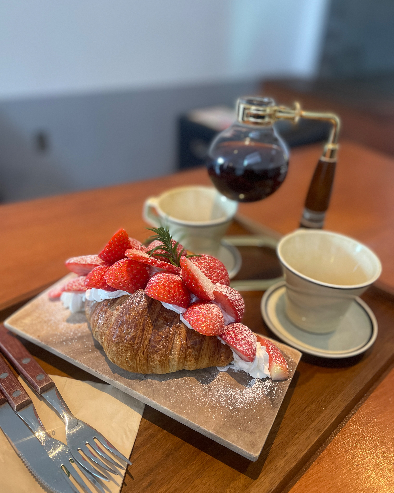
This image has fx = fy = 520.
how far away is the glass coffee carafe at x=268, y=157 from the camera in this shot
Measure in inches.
20.4 in or so.
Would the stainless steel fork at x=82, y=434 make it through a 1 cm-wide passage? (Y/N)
N
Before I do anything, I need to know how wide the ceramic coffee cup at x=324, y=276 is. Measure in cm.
Roughly 9.9 cm.
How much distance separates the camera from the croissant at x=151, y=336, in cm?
About 41.6 cm from the camera.
